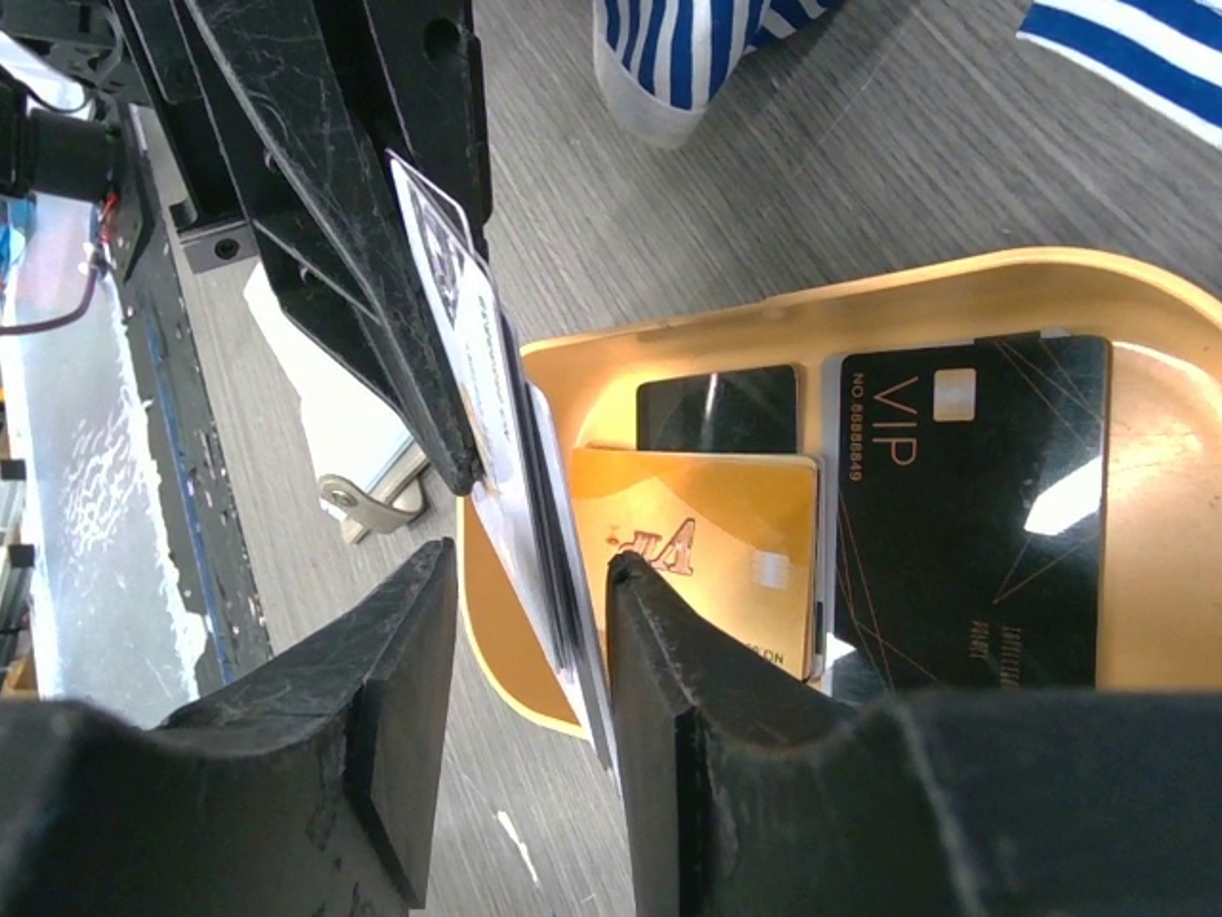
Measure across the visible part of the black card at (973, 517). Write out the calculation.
Physical span ~ 5.2 cm
Endpoints: (839, 513), (1102, 522)
Span in pixels = sqrt((1102 - 839)**2 + (522 - 513)**2) = 263 px
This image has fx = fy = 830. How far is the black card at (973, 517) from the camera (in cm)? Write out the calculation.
Depth = focal length * physical span / span in pixels = 830 * 5.2 / 263 = 16.4 cm
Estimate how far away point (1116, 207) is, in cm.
15.8
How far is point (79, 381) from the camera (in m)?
0.764
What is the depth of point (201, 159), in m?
0.185
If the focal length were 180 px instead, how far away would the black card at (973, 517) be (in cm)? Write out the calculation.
Depth = focal length * physical span / span in pixels = 180 * 5.2 / 263 = 3.6 cm
